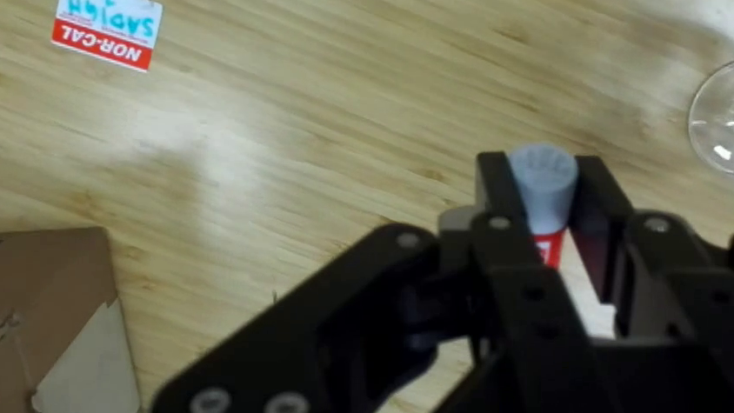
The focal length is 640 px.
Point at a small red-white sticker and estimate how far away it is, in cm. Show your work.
Location: (105, 23)
Opposite edges: (57, 7), (155, 39)
Size in the image = √((155 − 57)² + (39 − 7)²) = 103 px
True size ≈ 5.1 cm
Depth = focal length × true size / size in the image = 640 × 5.1 / 103 = 31.7 cm
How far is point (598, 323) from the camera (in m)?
0.388
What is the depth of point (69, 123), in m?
0.344
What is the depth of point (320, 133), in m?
0.349
